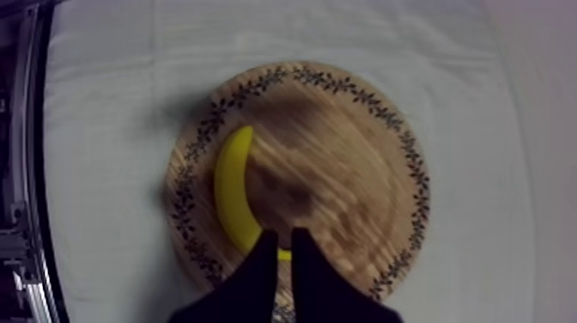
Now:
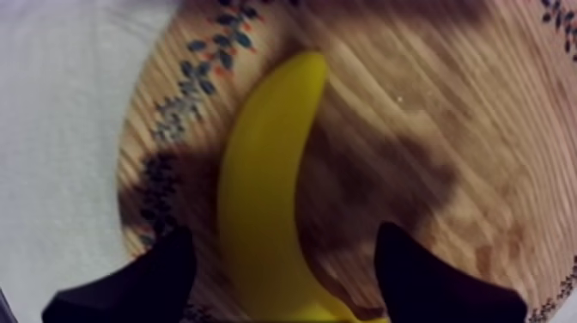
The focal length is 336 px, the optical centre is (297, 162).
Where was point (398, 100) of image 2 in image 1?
[285, 144]
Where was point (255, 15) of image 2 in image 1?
[226, 111]
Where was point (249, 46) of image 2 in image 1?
[223, 124]
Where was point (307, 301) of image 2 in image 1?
[252, 225]
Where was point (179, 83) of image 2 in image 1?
[196, 138]
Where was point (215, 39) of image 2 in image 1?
[211, 120]
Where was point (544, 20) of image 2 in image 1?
[354, 101]
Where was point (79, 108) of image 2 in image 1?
[145, 147]
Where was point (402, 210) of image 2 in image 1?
[293, 193]
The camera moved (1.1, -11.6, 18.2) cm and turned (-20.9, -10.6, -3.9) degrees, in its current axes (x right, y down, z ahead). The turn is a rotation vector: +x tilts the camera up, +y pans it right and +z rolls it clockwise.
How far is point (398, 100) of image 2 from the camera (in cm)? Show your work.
Match in image 1: (285, 144)
Lens distortion: small
With the camera's turn undone = (285, 144) rotated by (20.9, 10.6, 3.9) degrees = (356, 13)
Shift in y = 13 - 100 = -87 px
Pixels from centre = 13 - 162 = -149 px
Depth = (focal length × move down - pixels from centre × move ahead) / shift = (336 × (-11.6) - (-149) × 18.2) / (-87) = (-3897.6 - (-2711.8)) / (-87) = -1185.8 / (-87) = 13.6 cm
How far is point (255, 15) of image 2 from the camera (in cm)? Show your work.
Match in image 1: (226, 111)
Lens distortion: too large to triangulate
Depth by eye ≈ 12.5 cm
